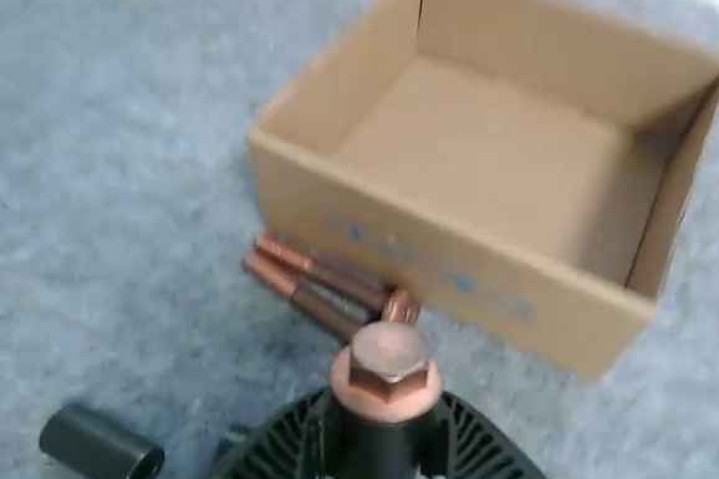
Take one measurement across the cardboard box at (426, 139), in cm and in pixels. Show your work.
Real size ≈ 15.8 cm
Edges: (282, 92), (681, 222)
Size in the image = √((681 − 282)² + (222 − 92)²) = 420 px
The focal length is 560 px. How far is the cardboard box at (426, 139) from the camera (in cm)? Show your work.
Distance = focal length × real size / size in the image = 560 × 15.8 / 420 = 21.1 cm
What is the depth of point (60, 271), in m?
0.23
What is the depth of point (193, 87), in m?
0.29
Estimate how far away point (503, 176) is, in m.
0.27
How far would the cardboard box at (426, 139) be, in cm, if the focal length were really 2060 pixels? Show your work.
Distance = focal length × real size / size in the image = 2060 × 15.8 / 420 = 77.5 cm
